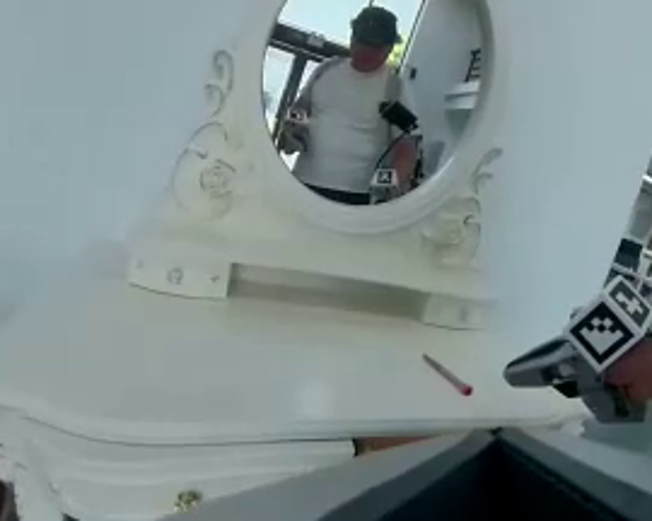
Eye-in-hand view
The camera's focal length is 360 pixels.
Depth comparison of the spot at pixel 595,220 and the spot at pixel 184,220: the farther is the spot at pixel 595,220.
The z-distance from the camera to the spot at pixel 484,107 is 0.788 m.
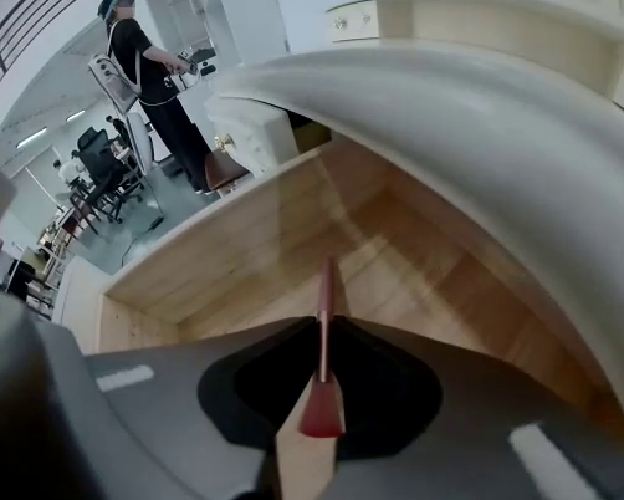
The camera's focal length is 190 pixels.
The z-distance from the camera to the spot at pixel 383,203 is 0.188 m.
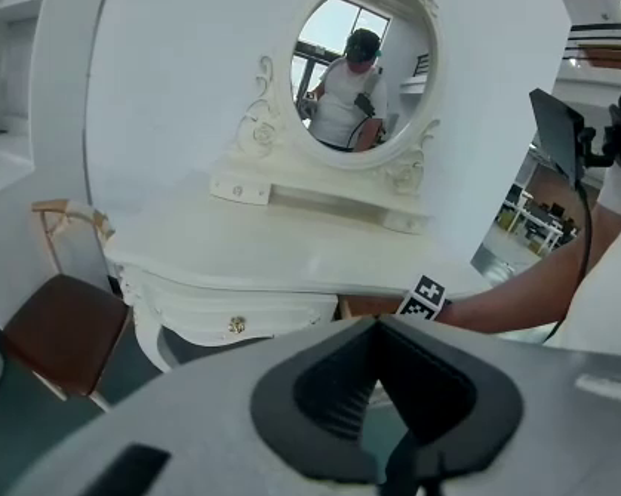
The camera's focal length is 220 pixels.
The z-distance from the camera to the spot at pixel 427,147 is 0.715 m.
